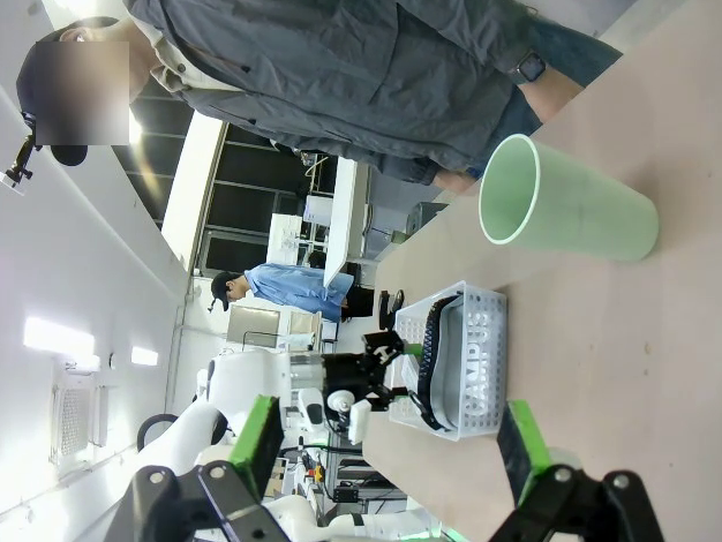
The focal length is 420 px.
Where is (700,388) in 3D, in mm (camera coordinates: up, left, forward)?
(-94, -282, 256)

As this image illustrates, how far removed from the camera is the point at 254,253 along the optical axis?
5520 millimetres

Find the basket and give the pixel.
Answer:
[467,362]

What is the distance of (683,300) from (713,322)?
1.62 inches

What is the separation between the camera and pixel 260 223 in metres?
5.442

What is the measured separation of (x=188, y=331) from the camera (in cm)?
563.1

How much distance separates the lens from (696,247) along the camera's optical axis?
278 millimetres

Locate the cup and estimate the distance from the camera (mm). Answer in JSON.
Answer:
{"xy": [572, 205], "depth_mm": 277}

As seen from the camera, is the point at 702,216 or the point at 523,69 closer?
the point at 702,216

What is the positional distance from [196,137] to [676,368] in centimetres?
543.4

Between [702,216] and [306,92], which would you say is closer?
[702,216]

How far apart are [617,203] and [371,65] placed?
373 millimetres

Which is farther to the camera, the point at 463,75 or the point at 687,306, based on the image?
the point at 463,75

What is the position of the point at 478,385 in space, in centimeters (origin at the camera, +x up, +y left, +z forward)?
(-14.6, -15.0, 51.2)

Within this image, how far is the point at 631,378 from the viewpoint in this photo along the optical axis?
34.9 centimetres

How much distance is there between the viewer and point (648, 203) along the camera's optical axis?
1.034 ft

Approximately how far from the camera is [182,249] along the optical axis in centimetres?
514.0

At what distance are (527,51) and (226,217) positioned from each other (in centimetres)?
534.4

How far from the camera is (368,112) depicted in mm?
585
